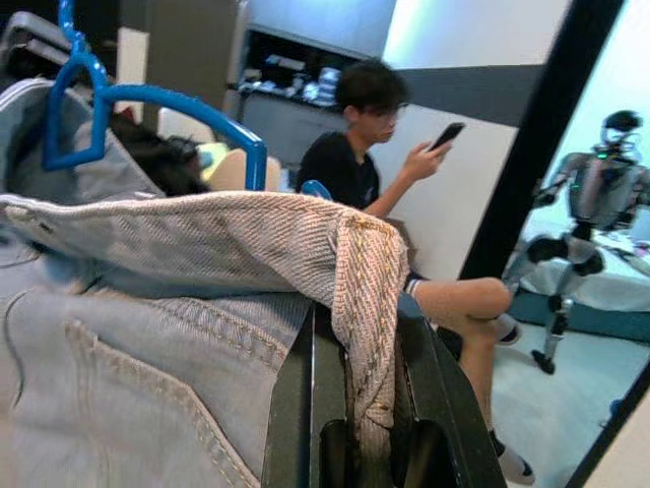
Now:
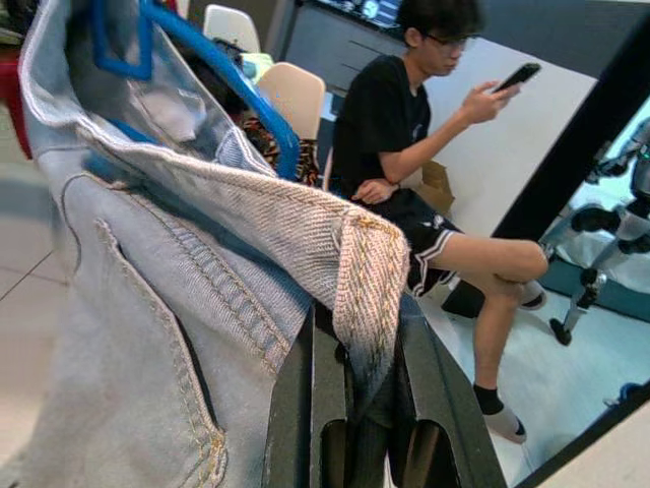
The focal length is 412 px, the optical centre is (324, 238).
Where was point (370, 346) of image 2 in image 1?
moved
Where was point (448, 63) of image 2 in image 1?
[386, 131]
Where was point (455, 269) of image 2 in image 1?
[429, 316]
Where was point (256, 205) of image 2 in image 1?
moved
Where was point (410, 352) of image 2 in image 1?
on the gripper
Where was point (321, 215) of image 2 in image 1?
moved
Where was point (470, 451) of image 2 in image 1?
on the gripper
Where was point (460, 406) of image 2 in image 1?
on the gripper
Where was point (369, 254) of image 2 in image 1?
moved
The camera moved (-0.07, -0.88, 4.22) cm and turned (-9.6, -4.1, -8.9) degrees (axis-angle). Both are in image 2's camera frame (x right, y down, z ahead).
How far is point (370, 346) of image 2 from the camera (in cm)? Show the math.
Match in image 1: it moved, so can't triangulate
Depth by eye ~ 7.4 cm
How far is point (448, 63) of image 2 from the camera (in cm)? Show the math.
Match in image 1: (386, 131)
Lens distortion: small
Corrected for the turn = (386, 131) rotated by (9.6, 4.1, 8.9) degrees = (444, 66)
Disparity in x = 444 - 448 = -4 px, too small to triangulate
Depth by eye ~ 111.9 cm
